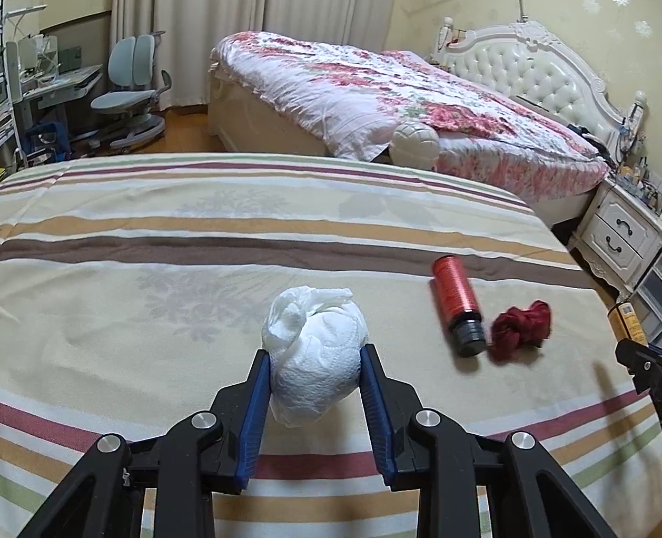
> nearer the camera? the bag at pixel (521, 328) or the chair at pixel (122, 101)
the bag
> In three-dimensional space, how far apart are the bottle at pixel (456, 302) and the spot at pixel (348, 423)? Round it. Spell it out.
ten centimetres
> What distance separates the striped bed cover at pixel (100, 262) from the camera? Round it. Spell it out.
nineteen centimetres
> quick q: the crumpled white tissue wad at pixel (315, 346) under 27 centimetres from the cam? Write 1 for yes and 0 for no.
1
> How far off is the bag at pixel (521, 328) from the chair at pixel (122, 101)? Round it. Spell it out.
two hundred twenty-two centimetres
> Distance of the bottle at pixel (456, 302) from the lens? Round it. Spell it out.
nineteen centimetres
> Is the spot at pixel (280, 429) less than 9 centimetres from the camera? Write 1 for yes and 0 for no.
0
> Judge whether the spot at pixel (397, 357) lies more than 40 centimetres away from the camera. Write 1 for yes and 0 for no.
0
